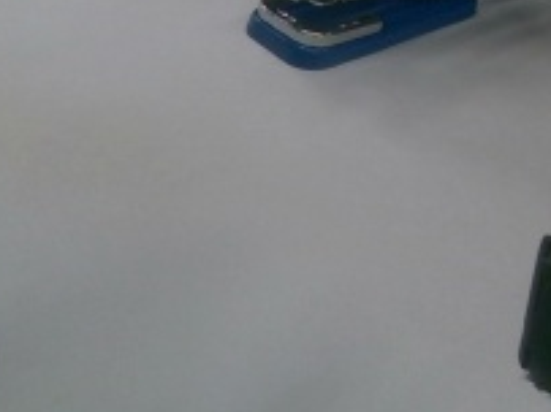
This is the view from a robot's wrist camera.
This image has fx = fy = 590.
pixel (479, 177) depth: 249 mm
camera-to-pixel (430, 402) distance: 169 mm
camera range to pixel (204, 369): 166 mm
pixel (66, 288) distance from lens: 179 mm
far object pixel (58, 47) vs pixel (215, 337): Pixel (58, 47)
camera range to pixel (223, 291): 188 mm
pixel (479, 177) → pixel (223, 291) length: 121 mm
